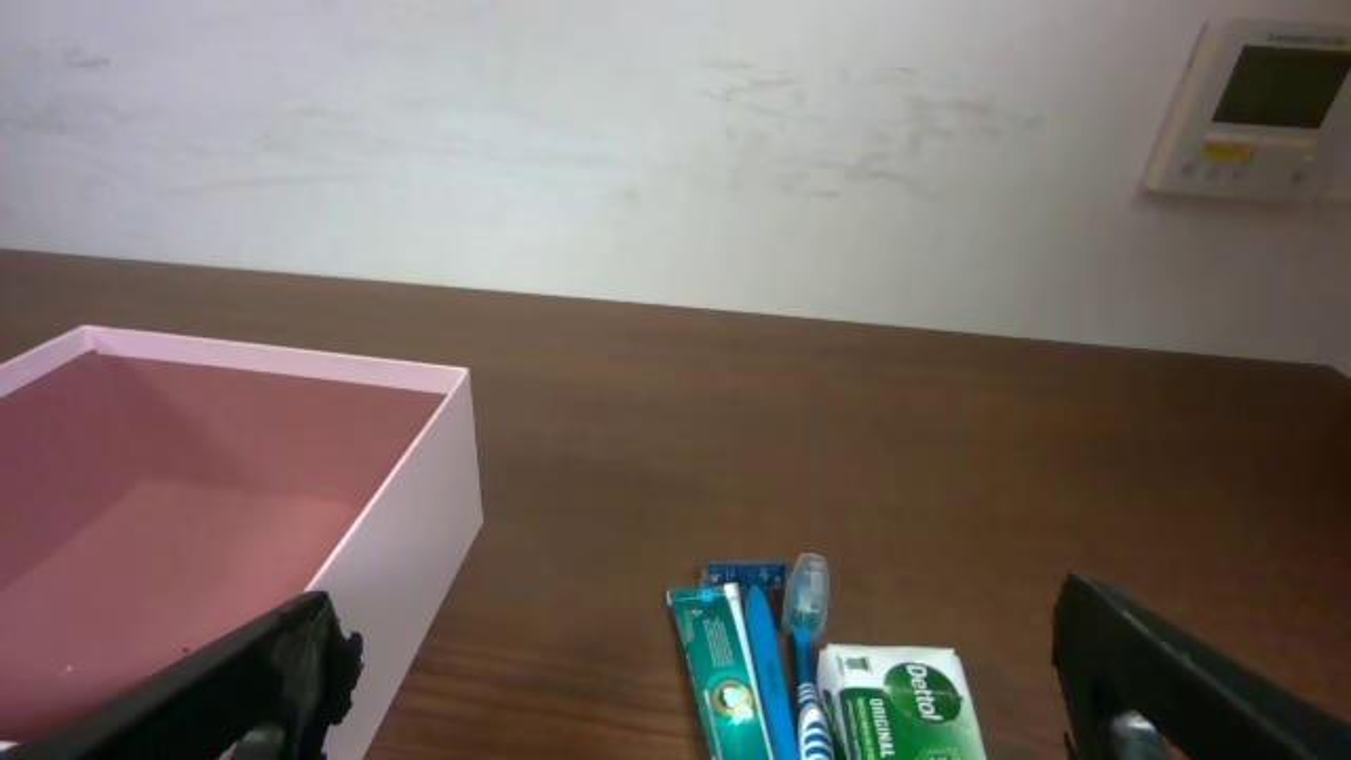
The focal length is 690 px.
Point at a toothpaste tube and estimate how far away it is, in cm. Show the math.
Pixel: (718, 666)
Edges: (693, 680), (751, 667)
Apparent size = sqrt((751 - 693)**2 + (680 - 667)**2) = 59 px
Actual size ~ 2.3 cm
Distance from the camera = focal length * actual size / apparent size = 690 * 2.3 / 59 = 26.9 cm
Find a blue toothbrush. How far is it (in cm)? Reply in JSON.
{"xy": [798, 632], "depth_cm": 29.3}
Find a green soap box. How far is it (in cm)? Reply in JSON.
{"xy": [904, 708], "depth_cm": 24.3}
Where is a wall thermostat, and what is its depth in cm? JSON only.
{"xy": [1263, 106], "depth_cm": 52.3}
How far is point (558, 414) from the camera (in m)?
0.460
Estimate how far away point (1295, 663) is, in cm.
31.6
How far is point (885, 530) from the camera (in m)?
0.379
